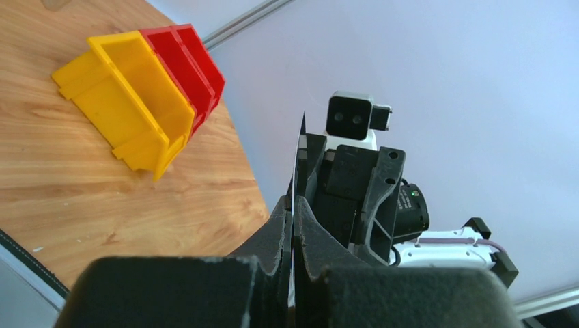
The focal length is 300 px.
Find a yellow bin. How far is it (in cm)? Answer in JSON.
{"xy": [115, 81], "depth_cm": 34.1}
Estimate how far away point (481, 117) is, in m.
0.74
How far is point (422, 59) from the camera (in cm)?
77.6
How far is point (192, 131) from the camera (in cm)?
51.1
